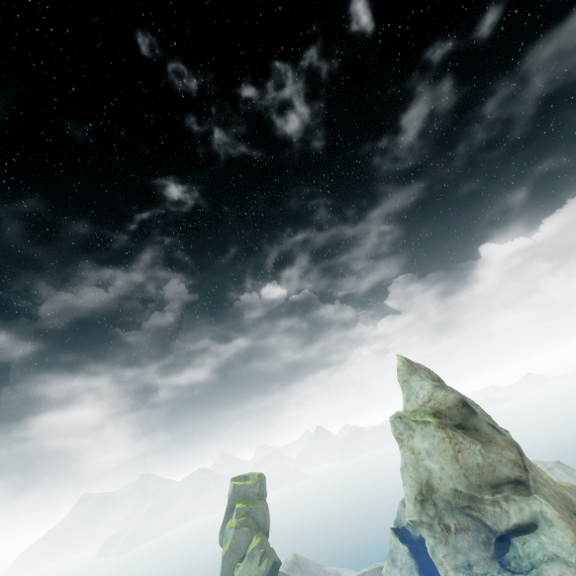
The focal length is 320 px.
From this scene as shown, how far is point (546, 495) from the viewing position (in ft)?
92.0

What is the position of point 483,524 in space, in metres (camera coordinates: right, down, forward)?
(18.58, 22.85, 29.03)

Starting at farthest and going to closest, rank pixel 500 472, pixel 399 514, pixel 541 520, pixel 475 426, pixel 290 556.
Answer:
pixel 290 556, pixel 399 514, pixel 475 426, pixel 500 472, pixel 541 520

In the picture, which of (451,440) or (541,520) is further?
(451,440)

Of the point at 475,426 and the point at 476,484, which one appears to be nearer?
the point at 476,484

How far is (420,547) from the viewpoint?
43.8m

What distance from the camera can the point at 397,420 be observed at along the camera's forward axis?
36665 millimetres

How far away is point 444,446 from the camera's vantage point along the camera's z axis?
32607mm

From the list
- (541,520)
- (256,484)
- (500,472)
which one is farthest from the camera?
(256,484)

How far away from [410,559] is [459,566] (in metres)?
18.9

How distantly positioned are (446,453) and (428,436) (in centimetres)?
232

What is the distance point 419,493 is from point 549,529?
10.6m

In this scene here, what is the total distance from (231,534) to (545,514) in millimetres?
46950

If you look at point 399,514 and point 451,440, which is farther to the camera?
point 399,514

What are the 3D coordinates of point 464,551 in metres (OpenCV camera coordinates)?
(16.68, 25.31, 28.71)

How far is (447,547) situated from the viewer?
29.4 m

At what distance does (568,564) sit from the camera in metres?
23.8

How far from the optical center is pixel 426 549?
143 feet

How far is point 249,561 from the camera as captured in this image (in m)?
47.7

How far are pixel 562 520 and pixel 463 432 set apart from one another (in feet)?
31.7

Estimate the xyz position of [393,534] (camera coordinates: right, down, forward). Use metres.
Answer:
(15.78, 37.60, 45.63)

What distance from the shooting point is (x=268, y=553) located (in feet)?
158

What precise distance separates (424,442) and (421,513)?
22.2 feet
